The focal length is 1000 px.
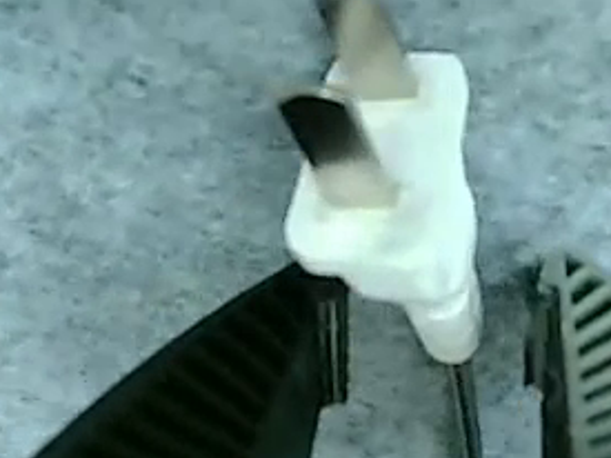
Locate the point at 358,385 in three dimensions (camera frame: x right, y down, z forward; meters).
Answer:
(0.008, 0.023, 0.150)

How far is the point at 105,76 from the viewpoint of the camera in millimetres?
115

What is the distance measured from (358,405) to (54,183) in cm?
5.7

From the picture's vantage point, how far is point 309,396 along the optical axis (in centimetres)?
12.1

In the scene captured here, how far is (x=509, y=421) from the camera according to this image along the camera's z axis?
0.151 metres

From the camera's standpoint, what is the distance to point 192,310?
141mm

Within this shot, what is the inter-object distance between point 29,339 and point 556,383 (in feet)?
0.262

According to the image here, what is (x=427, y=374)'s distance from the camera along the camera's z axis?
0.147 metres

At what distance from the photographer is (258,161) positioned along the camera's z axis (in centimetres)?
12.0

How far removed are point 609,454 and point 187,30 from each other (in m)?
0.061

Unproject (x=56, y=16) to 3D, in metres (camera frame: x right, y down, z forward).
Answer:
(-0.027, -0.023, 0.110)

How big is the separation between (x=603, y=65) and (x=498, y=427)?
0.070 meters

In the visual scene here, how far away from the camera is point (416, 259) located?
4.23 inches

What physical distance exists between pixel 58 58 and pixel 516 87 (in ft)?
0.168

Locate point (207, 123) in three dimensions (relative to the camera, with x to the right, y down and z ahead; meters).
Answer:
(-0.011, -0.012, 0.117)

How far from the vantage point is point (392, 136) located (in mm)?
107

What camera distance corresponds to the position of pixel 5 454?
177mm

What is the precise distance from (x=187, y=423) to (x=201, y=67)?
0.124 feet
